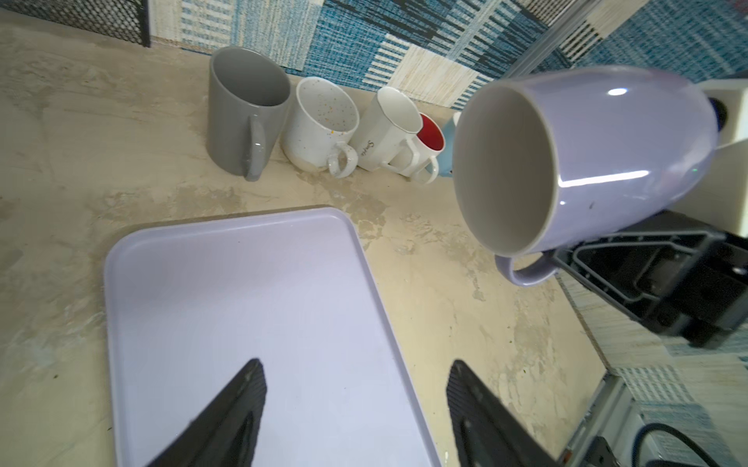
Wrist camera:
Give the fingertip-relative position of the white faceted mug located at column 378, row 137, gripper frame. Answer in millimetres. Just the number. Positive means right and down and forward. [34, -22, 344]
From what the wrist cam shows, up or down to be dead-on the grey mug located at column 239, row 121? up
Work out where to send the fingers, relative to themselves, to reach the speckled white mug located at column 312, row 141. Answer in millimetres. Just the number. Positive means right and down and forward. [-56, -27, 287]
What lateral correction lines the TCP up with the grey mug located at column 239, row 121 in millimetres? Just the number. Use signs: + is right. -119
How far does the hand need to go straight ahead to be even with the grey mug located at column 239, row 121 in millimetres? Just the number. 225
